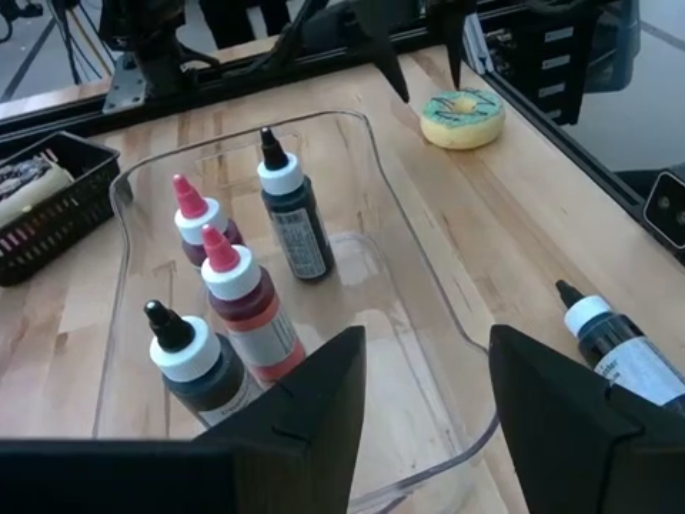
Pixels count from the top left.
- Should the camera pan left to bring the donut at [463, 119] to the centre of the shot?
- no
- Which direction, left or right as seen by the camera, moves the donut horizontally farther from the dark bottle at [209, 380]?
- right
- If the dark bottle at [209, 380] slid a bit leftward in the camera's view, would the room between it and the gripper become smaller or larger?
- larger
